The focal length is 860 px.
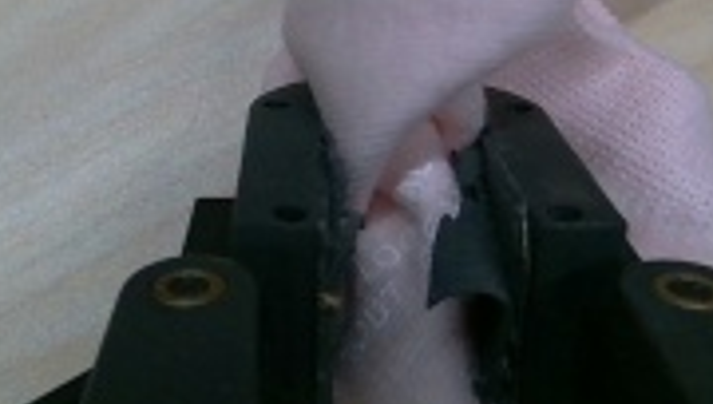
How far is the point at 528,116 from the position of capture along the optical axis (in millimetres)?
94

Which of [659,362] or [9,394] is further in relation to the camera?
[9,394]

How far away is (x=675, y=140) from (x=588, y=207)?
0.076 feet

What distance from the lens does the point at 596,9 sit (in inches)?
4.07

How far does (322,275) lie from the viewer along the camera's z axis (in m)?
0.078

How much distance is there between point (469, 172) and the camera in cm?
9.2

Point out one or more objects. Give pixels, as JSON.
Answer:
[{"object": "pink cloth", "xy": [509, 13]}]

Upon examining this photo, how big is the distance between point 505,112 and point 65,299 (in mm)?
60

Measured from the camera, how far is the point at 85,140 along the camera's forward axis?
0.115 m

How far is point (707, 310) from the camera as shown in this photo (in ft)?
0.231

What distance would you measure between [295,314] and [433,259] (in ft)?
0.055

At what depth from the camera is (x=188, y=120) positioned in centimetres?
11.7

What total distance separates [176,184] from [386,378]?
0.043 m

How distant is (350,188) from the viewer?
8.9 cm

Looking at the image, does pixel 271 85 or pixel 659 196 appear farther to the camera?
pixel 271 85

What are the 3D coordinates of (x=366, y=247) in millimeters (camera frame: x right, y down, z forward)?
(1, 4, 88)

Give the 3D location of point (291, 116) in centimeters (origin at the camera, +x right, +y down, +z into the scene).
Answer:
(-0.7, -0.9, 9.2)

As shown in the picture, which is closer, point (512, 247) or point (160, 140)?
point (512, 247)
